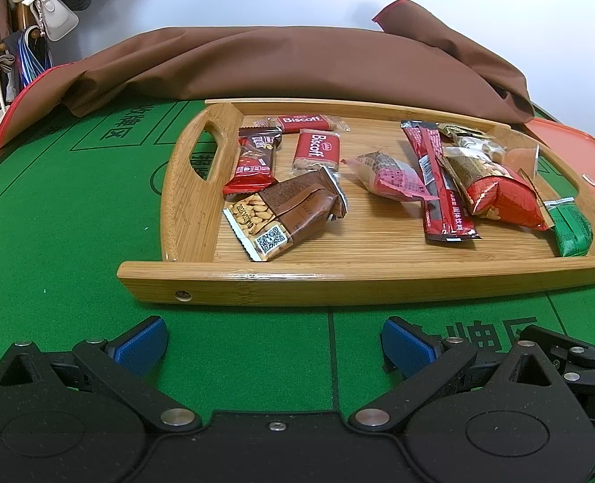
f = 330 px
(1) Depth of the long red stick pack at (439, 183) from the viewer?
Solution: approximately 8.6 inches
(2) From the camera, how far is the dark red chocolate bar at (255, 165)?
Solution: approximately 8.8 inches
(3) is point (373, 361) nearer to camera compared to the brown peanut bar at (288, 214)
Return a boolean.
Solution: true
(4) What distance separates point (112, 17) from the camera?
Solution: approximately 28.3 inches
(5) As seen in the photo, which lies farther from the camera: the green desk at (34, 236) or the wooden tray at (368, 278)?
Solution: the green desk
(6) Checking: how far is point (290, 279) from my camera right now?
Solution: approximately 5.8 inches
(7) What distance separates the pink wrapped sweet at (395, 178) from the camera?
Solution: approximately 7.9 inches
